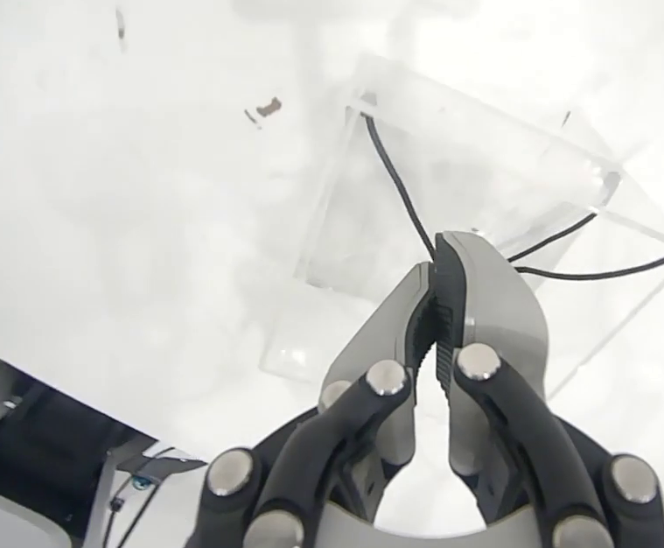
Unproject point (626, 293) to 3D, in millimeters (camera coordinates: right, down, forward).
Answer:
(109, 7, 137)

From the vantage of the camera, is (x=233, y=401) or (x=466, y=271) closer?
(x=466, y=271)

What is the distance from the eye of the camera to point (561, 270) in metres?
0.137

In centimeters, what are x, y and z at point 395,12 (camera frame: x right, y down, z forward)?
(1.6, -6.7, 10.2)

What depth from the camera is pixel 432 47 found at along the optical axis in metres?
0.105

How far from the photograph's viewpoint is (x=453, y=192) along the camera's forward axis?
129mm

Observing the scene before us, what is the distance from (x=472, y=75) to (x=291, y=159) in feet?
0.196

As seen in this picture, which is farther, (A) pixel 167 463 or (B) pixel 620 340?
(A) pixel 167 463

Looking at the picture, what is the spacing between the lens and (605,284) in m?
0.137

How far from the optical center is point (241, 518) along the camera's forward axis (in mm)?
70

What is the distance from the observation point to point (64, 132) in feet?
0.475

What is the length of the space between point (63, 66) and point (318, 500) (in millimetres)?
138

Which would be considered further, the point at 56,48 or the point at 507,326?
the point at 56,48

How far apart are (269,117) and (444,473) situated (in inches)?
8.20

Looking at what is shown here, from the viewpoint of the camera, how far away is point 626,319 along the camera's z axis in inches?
5.68

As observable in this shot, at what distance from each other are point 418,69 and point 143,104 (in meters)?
0.083

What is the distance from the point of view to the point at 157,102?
13.2 cm
